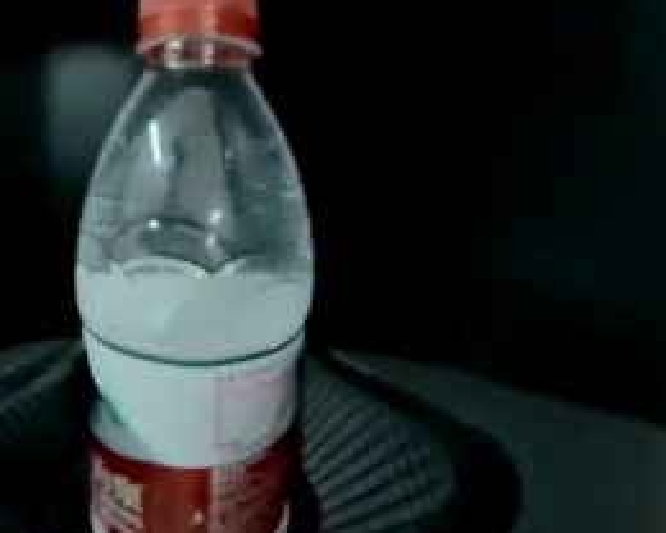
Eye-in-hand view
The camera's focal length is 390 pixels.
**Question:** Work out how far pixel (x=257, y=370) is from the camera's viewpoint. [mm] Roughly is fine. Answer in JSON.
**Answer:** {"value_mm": 84}

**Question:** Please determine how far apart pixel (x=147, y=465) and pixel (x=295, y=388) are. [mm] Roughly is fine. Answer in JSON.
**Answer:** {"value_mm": 39}

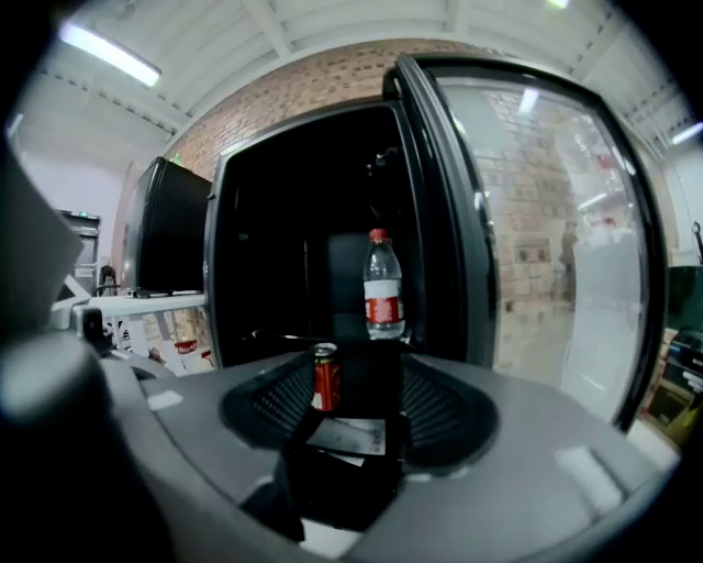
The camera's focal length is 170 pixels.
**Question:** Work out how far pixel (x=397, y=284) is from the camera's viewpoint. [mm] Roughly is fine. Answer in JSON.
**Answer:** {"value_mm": 248}

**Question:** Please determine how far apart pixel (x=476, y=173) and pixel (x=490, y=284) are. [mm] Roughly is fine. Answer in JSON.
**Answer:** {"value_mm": 86}

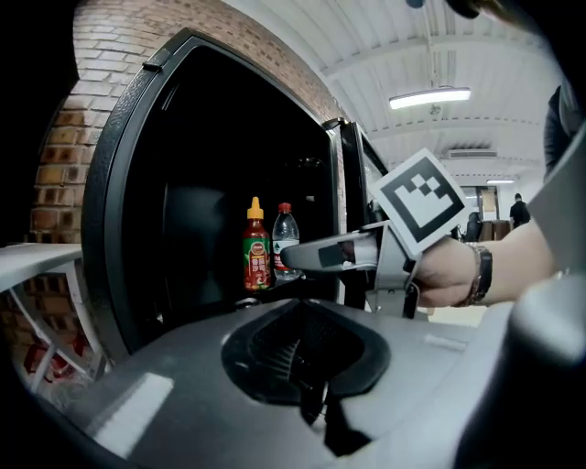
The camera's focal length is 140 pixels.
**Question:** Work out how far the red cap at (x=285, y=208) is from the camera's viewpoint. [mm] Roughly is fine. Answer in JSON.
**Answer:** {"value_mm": 314}

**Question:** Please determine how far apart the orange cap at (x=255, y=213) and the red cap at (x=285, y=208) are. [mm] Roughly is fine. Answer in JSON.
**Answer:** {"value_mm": 81}

